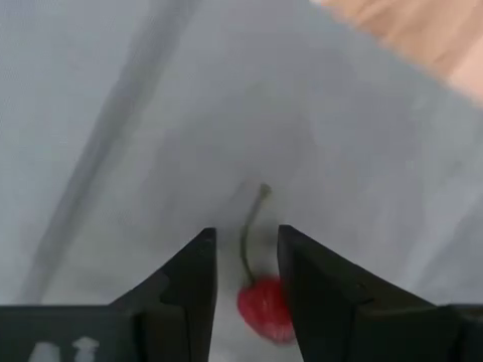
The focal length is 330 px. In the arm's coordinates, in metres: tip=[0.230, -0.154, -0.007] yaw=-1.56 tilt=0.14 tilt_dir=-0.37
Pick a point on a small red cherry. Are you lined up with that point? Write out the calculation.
Small red cherry: pixel (265, 311)
Where the gripper would land: (242, 231)
Offset right in the image ≈ 0.008 m
Offset up in the image ≈ -0.026 m
Image right, in the arm's axes = (cos(yaw), sin(yaw)) = (cos(-1.56), sin(-1.56)) = (0.011, -1.000)
Image up, in the arm's axes = (-sin(yaw), cos(yaw)) = (1.000, 0.011)
Move = offset right · image right + offset up · image up = 0.008 · (0.011, -1.000) + (-0.026) · (1.000, 0.011) = (-0.026, -0.008) m
Target = tip + move = (0.230, -0.154) + (-0.026, -0.008) = (0.204, -0.162) m
Distance to move = √((-0.026)² + (-0.008)²) = 0.027 m
Lined up (within 0.02 m)? 0.027 ≥ 0.02, so no
